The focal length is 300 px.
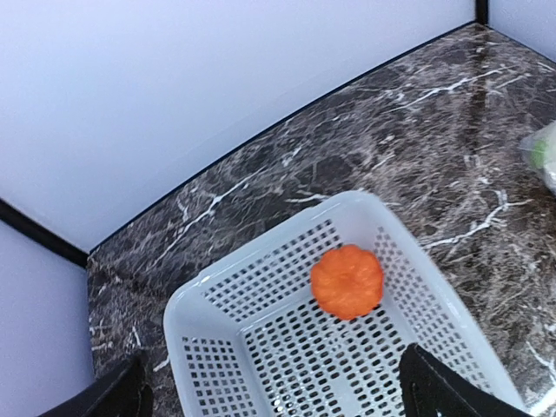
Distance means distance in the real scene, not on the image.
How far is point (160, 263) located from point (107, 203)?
0.200 m

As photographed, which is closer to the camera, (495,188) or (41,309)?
(495,188)

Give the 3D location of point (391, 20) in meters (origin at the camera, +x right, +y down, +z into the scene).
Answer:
(0.250, -0.392, 0.497)

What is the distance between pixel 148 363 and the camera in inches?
3.34

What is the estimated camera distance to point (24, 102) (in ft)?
1.183

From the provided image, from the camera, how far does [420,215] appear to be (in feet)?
1.167

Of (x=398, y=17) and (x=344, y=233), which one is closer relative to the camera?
(x=344, y=233)

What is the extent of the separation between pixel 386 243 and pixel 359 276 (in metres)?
0.042

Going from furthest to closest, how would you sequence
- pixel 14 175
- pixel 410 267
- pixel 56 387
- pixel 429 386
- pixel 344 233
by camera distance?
pixel 14 175 → pixel 56 387 → pixel 344 233 → pixel 410 267 → pixel 429 386

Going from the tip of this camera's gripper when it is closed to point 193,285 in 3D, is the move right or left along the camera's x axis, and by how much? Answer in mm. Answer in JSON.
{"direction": "left", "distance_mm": 86}

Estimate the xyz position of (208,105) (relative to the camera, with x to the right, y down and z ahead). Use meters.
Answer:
(-0.112, -0.189, 0.512)

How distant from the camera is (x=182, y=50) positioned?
1.392 ft

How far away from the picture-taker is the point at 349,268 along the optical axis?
0.283 metres

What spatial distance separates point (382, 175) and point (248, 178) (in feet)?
0.736

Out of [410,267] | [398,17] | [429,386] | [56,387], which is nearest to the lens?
[429,386]

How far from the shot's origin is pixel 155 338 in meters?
0.415

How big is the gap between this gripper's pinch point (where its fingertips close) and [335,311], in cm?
21.1

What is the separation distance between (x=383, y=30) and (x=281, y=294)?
54.3 centimetres

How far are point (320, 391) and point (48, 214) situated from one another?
0.617 m

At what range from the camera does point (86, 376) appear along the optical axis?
1.401ft

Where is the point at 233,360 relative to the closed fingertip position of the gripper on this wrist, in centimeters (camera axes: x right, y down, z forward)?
(-4.8, 12.9, 23.9)

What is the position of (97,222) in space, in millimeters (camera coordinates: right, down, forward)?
(-386, 29, 590)

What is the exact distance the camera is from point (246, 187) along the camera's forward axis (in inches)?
19.84

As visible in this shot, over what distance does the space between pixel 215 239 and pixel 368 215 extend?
267 mm

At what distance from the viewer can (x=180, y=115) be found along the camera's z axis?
1.651ft

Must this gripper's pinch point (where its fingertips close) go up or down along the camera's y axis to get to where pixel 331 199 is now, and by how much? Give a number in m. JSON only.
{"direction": "up", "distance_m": 0.065}

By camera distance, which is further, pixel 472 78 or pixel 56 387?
pixel 472 78
